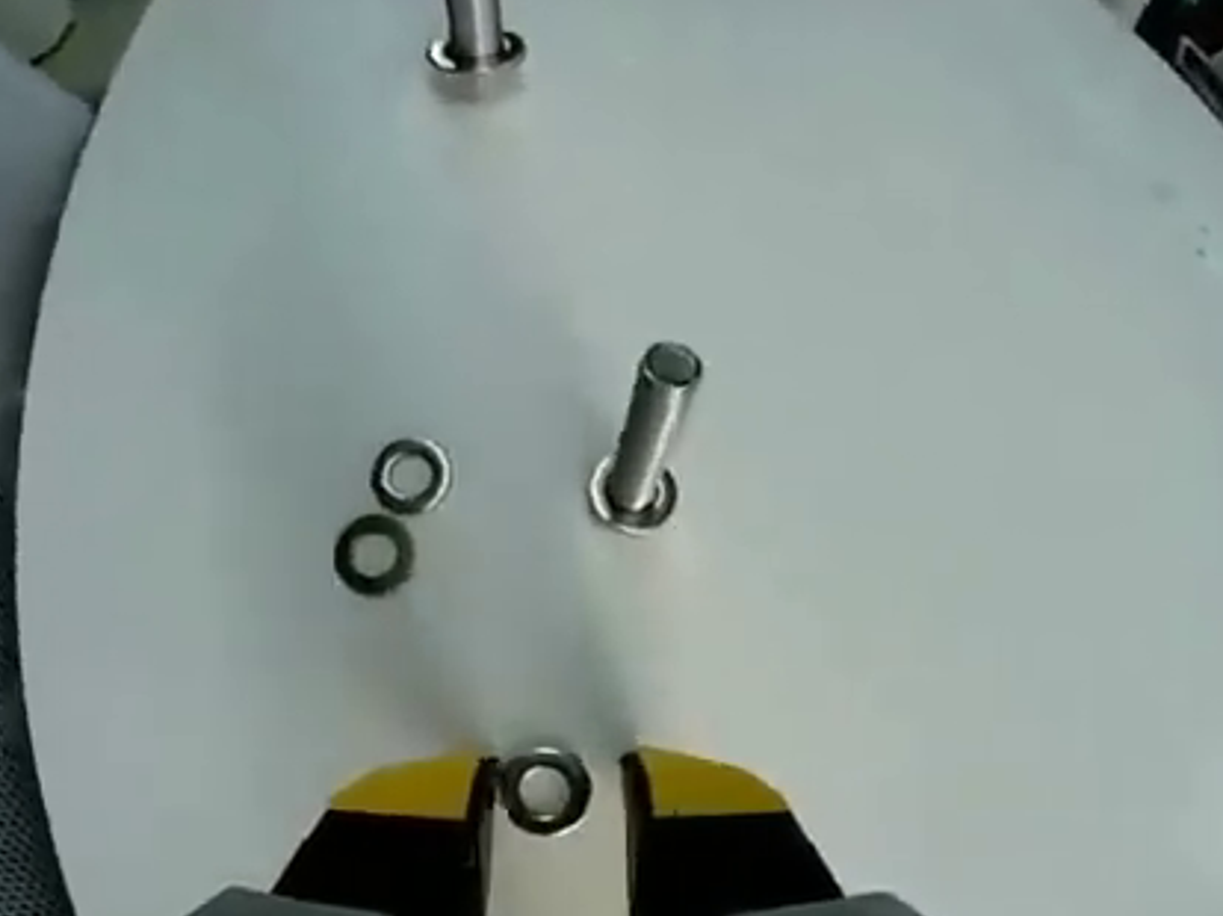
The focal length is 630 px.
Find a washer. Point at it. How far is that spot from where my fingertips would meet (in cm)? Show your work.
Where the fingertips would meet: pixel (580, 736), depth ≈ 12.8 cm
Washer: pixel (403, 450), depth ≈ 15.2 cm
Ahead = object depth − fingertip depth = 15.2 − 12.8 = 2.4 cm
Right of the fingertips ≈ -4.2 cm
Down from the fingertips ≈ -6.3 cm
Distance = √(ahead² + right² + down²) = √(2.4² + (-4.2)² + (-6.3)²) = 7.9 cm
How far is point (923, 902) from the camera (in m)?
0.107
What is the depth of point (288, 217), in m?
0.185
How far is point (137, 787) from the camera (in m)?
0.122
